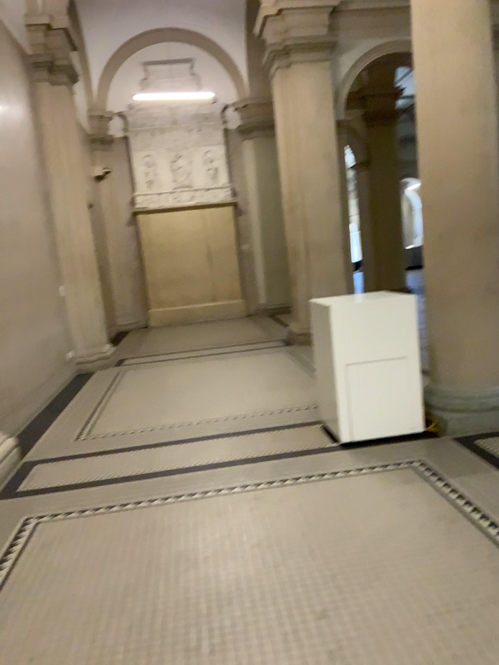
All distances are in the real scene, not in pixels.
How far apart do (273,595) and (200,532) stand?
2.26ft

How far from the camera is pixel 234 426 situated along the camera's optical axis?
14.8 feet

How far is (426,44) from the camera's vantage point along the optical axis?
3.72m

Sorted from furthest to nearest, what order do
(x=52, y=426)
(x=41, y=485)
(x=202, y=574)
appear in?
(x=52, y=426)
(x=41, y=485)
(x=202, y=574)

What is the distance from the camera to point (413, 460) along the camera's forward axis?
349cm

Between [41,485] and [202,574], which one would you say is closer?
[202,574]

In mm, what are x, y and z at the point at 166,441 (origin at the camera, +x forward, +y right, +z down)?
(4305, -656, 866)

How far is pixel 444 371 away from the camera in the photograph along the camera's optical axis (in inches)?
158

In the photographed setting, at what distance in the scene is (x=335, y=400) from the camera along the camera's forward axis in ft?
12.6

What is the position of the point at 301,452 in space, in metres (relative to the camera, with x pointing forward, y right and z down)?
(3.84, 0.35, 0.85)

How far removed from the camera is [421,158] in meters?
3.86

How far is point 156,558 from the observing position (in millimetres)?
2652

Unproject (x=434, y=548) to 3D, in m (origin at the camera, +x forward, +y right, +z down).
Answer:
(2.49, 0.83, 0.98)

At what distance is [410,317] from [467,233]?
2.27 feet

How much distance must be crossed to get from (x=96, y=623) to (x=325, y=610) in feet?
2.98

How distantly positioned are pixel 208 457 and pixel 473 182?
264 cm

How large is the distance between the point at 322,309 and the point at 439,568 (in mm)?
1912

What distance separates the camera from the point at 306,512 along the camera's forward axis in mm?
2957

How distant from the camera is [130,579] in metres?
2.50

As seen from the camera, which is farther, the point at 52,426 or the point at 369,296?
the point at 52,426

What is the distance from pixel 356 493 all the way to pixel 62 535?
1.63 m

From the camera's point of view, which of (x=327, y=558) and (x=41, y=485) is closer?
(x=327, y=558)

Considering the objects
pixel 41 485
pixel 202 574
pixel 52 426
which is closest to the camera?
pixel 202 574
